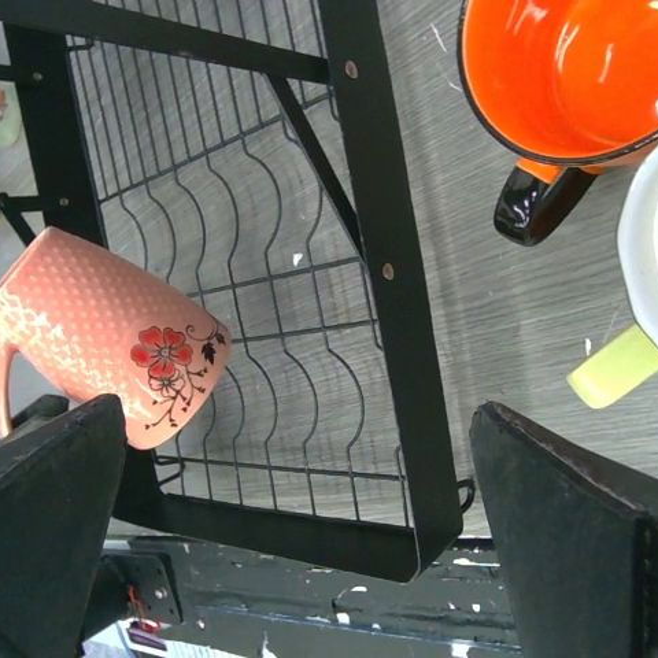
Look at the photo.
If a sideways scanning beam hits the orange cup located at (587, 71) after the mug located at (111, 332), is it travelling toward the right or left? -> Right
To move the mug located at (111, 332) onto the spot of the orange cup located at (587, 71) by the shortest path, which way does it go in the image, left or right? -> Right
